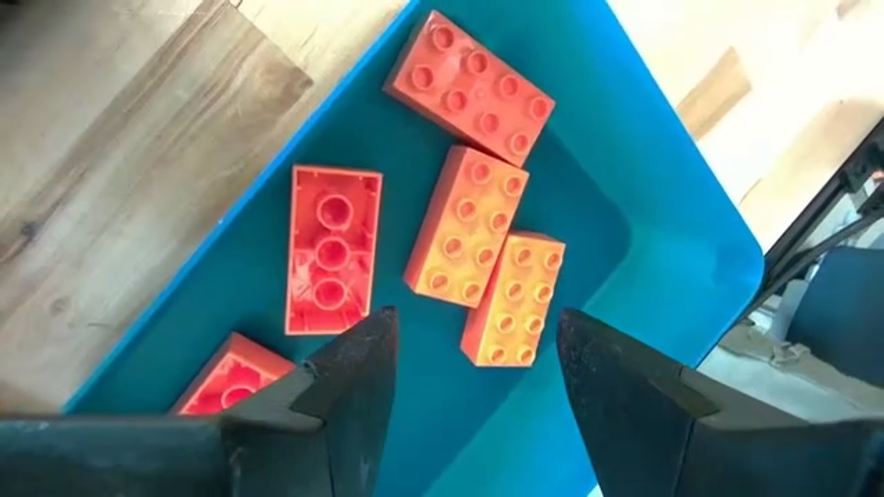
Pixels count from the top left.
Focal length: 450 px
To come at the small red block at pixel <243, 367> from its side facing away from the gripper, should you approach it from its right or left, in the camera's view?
left
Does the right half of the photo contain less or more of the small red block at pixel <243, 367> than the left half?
less
